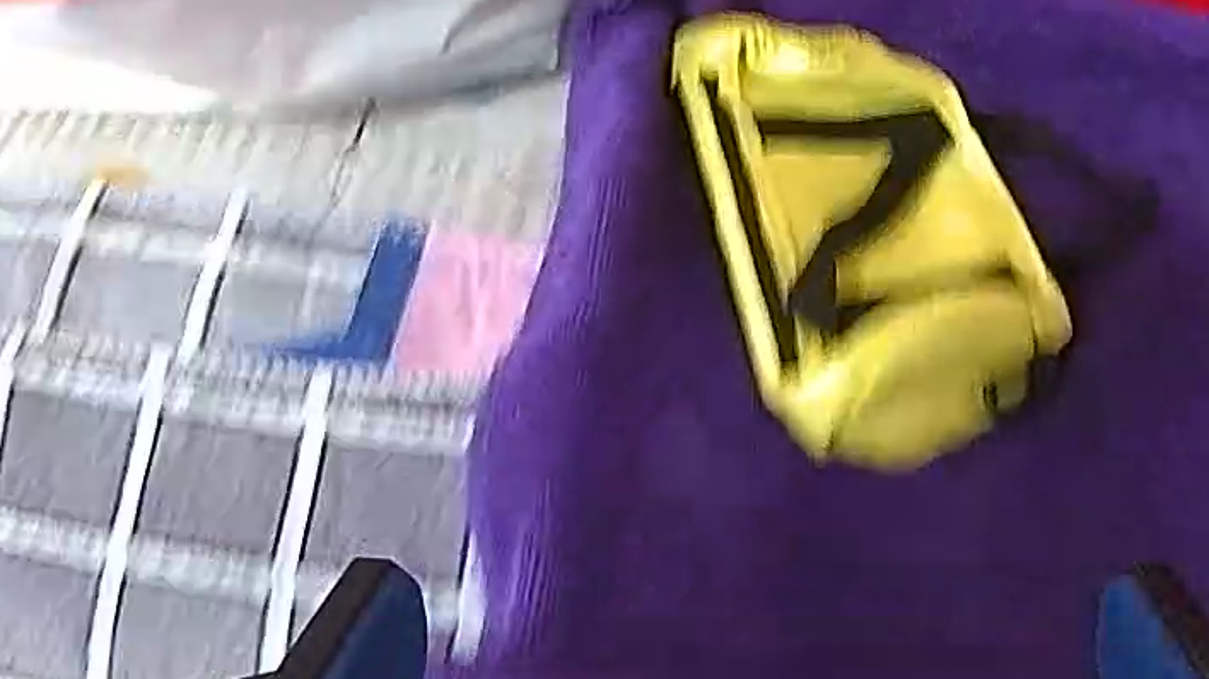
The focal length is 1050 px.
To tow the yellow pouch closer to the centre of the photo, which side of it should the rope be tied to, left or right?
left

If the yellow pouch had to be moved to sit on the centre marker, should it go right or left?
left

